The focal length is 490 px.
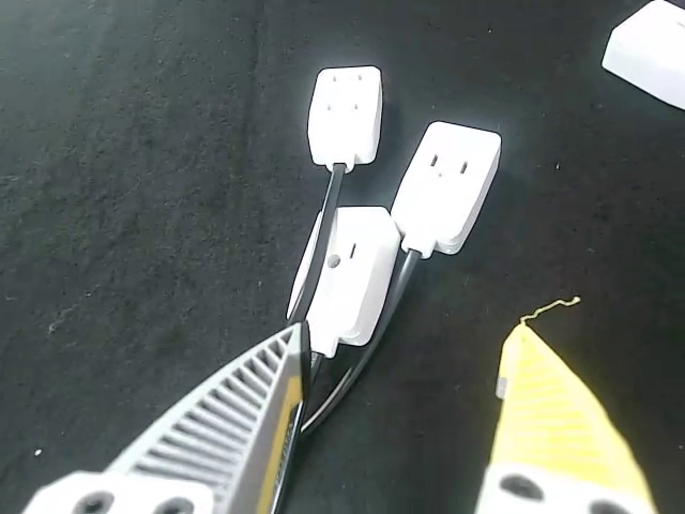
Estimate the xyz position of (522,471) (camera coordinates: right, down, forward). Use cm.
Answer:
(3.2, 3.7, 8.2)

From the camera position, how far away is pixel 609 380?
0.159m

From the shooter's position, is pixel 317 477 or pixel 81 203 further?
pixel 81 203

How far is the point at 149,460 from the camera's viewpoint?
8.1cm

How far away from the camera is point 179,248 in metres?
0.211

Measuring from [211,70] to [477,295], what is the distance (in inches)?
7.14

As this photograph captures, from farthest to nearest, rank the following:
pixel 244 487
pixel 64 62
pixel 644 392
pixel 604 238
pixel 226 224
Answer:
pixel 64 62 → pixel 226 224 → pixel 604 238 → pixel 644 392 → pixel 244 487

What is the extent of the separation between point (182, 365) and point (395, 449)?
0.084 metres

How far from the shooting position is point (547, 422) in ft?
0.331

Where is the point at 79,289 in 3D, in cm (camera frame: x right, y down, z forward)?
(-10.7, 1.7, 20.9)

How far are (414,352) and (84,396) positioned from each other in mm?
126

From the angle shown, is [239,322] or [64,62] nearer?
[239,322]

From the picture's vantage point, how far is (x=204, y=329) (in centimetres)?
19.1

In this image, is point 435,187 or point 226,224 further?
point 226,224

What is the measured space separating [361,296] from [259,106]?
0.412ft

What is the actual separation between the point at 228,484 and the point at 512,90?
204mm

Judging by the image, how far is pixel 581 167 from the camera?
0.644ft

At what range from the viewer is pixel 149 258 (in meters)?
0.211

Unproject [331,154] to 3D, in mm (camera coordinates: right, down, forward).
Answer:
(0, -39, 199)

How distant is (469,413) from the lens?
16.1cm

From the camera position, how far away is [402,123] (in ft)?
0.729

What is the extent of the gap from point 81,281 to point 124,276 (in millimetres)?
20

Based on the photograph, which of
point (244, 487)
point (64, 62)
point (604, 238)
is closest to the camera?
point (244, 487)
